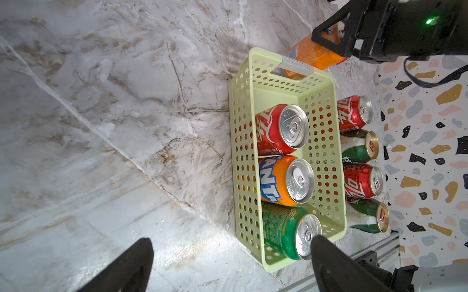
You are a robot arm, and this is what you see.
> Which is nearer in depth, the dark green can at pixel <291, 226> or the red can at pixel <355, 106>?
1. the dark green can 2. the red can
1.
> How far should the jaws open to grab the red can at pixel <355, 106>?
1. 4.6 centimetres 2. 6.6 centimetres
2.
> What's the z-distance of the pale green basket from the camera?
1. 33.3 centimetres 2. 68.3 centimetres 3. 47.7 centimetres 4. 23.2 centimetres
1.
